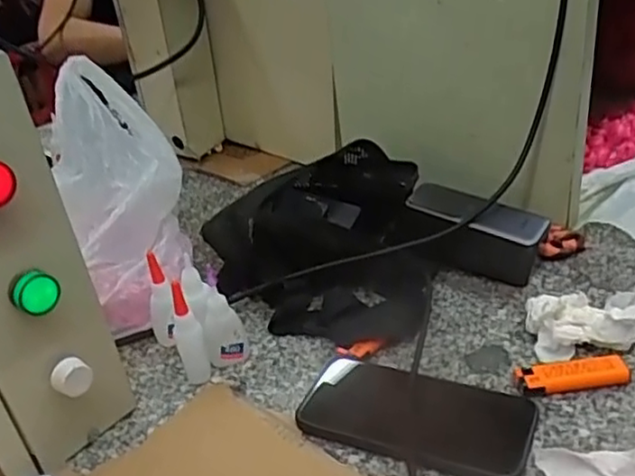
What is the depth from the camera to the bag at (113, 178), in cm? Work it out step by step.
Opposite edges: (58, 71), (150, 321)
Actual size across the view: about 27.2 cm
Size in pixels = sqrt((150 - 58)^2 + (321 - 71)^2) = 266 px
Focal length: about 660 px
Depth = focal length * actual size / size in pixels = 660 * 27.2 / 266 = 67.5 cm
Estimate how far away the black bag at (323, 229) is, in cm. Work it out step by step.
Opposite edges: (219, 271), (435, 270)
Actual size across the view: about 21.0 cm
Size in pixels = sqrt((435 - 219)^2 + (271 - 270)^2) = 216 px
Depth = focal length * actual size / size in pixels = 660 * 21.0 / 216 = 64.2 cm
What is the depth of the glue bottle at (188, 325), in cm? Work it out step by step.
Opposite edges: (175, 280), (199, 384)
Actual size across the view: about 8.7 cm
Size in pixels = sqrt((199 - 175)^2 + (384 - 280)^2) = 107 px
Depth = focal length * actual size / size in pixels = 660 * 8.7 / 107 = 53.7 cm
